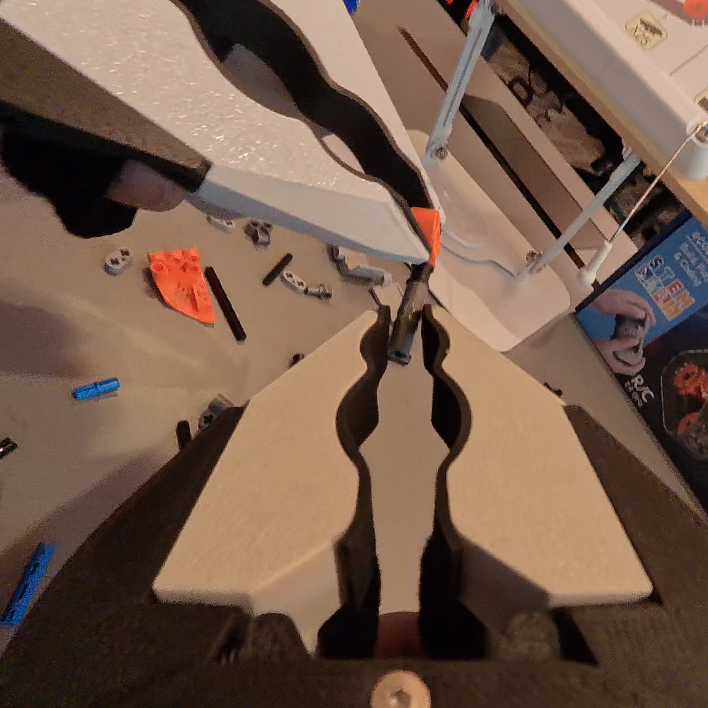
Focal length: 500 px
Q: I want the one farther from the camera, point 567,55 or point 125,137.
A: Point 567,55 is the more distant one.
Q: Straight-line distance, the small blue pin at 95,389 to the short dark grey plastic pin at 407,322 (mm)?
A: The distance is about 143 mm.
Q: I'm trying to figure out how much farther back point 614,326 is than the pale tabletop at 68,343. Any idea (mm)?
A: About 176 mm.
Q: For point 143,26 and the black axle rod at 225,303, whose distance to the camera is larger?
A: It's the black axle rod at 225,303.
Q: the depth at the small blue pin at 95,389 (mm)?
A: About 216 mm.
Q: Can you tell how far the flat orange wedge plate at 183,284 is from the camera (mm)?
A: The camera is 268 mm from the flat orange wedge plate at 183,284.
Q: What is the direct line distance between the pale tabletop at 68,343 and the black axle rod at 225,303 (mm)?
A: Approximately 72 mm.
